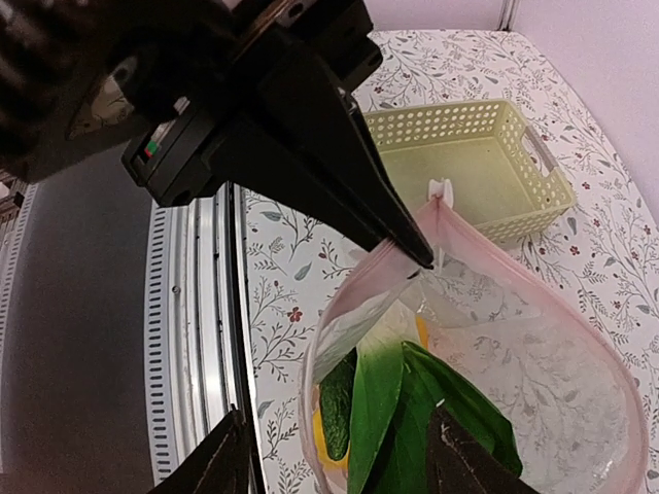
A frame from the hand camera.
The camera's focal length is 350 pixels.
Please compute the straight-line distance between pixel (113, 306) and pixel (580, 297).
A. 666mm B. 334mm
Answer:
A.
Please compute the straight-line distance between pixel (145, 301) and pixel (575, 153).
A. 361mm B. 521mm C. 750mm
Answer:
C.
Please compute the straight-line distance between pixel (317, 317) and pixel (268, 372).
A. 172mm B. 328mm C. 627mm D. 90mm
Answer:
D.
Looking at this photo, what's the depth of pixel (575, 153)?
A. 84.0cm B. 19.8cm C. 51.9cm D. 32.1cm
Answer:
C.
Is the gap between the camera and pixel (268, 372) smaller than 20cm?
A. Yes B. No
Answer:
B.
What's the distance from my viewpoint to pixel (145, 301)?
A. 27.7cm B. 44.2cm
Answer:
B.
